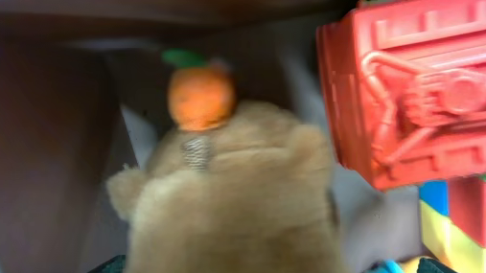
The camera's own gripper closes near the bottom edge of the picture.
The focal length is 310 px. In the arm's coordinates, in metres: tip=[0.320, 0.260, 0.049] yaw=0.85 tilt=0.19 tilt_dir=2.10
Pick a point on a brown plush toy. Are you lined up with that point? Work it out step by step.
Brown plush toy: pixel (235, 267)
Going straight down, the gripper lands at: (275, 272)
Error right in the image ≈ -0.011 m
Error up in the image ≈ 0.006 m
Image right, in the arm's axes = (cos(yaw), sin(yaw)) = (cos(0.85), sin(0.85)) = (0.660, 0.751)
Image up, in the arm's axes = (-sin(yaw), cos(yaw)) = (-0.751, 0.660)
Move = error right × image right + error up × image up = -0.011 × (0.660, 0.751) + 0.006 × (-0.751, 0.660) = (-0.012, -0.004) m
Target = tip + move = (0.320, 0.260) + (-0.012, -0.004) = (0.308, 0.256) m
Distance to move = √((-0.012)² + (-0.004)²) = 0.013 m
Lined up (within 0.02 m)? 0.013 < 0.02, so yes
